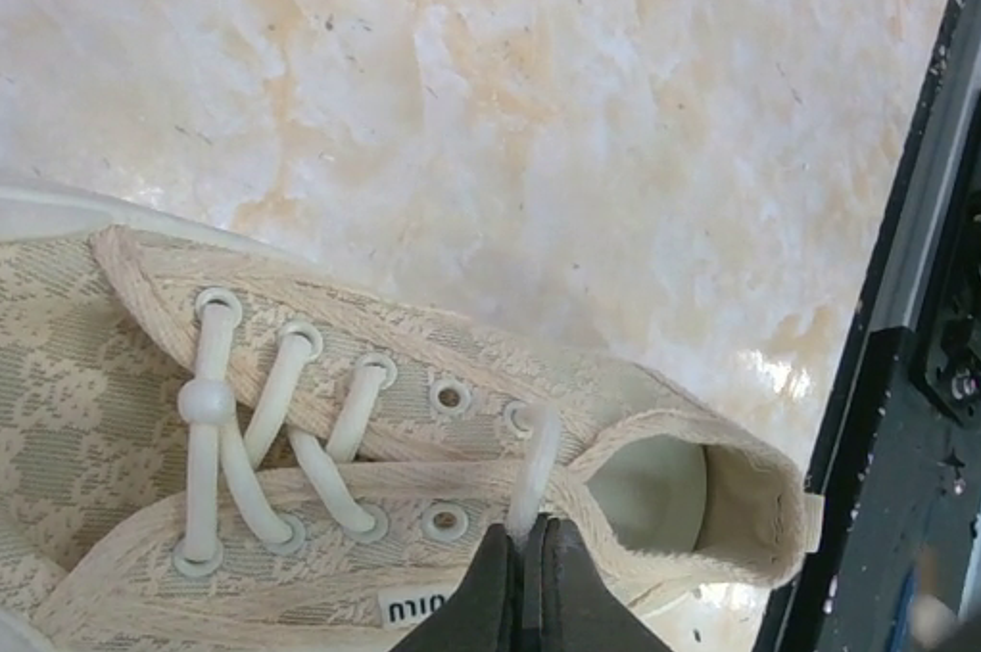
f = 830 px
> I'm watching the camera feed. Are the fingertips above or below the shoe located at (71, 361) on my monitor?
below
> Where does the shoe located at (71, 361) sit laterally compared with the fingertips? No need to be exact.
left by 8 centimeters
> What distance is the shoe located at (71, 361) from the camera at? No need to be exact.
about 15 centimeters
